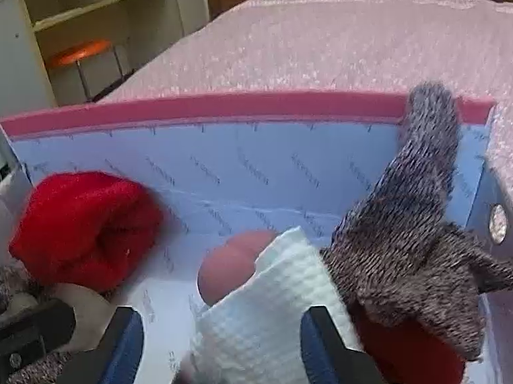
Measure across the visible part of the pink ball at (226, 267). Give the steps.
True size ≈ 4.2 cm
Edges: (197, 287), (275, 234)
Size in the image = √((275 - 197)² + (287 - 234)²) = 94 px
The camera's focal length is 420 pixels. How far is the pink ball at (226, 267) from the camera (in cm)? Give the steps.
Distance from the camera = focal length × true size / size in the image = 420 × 4.2 / 94 = 18.8 cm
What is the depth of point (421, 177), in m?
0.128
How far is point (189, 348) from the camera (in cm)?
18.6
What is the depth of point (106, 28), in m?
1.829
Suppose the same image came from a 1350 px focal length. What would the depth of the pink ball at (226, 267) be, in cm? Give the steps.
Distance from the camera = focal length × true size / size in the image = 1350 × 4.2 / 94 = 60.3 cm
